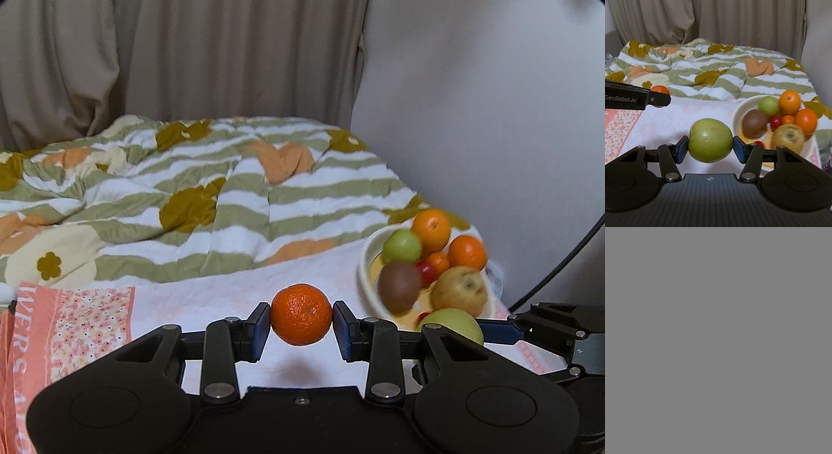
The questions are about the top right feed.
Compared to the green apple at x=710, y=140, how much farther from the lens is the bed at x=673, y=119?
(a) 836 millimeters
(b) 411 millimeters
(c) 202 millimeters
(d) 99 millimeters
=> c
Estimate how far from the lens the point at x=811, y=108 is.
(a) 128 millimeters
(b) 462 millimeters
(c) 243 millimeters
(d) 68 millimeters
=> b
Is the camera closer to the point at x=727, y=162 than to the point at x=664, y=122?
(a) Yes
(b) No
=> a
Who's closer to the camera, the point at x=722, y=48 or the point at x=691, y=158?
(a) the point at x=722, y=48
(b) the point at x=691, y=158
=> b
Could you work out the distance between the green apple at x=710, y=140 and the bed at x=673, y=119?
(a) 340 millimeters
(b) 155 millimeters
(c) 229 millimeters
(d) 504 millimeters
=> c
